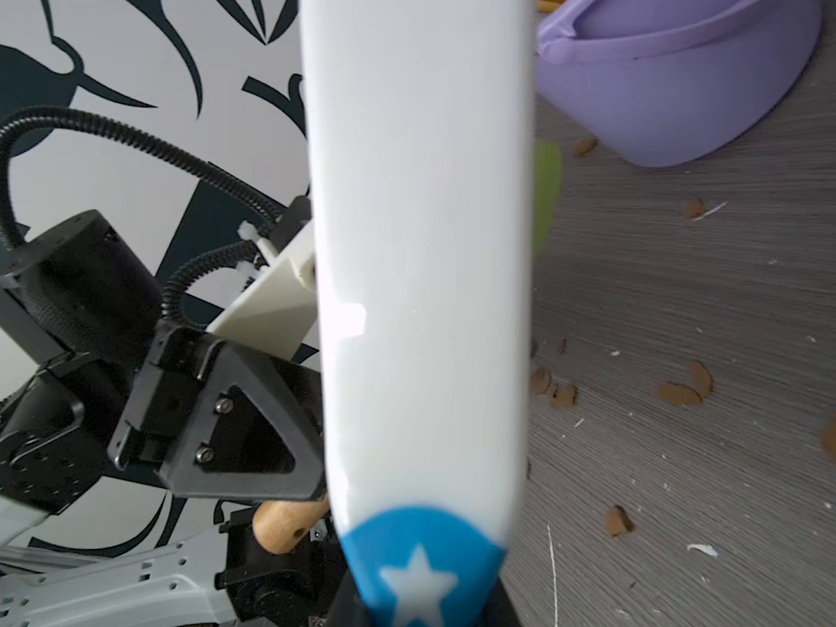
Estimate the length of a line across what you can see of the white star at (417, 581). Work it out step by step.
True size ≈ 1.0 cm
Opposite edges: (413, 620), (421, 544)
Apparent size = sqrt((421 - 413)^2 + (620 - 544)^2) = 76 px
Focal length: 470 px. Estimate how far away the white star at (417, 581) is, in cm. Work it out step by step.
Distance = focal length * true size / apparent size = 470 * 1.0 / 76 = 6.2 cm
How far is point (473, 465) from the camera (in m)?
0.067
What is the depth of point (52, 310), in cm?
24.0
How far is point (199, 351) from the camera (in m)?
0.223
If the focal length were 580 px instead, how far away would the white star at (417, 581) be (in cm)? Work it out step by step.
Distance = focal length * true size / apparent size = 580 * 1.0 / 76 = 7.6 cm
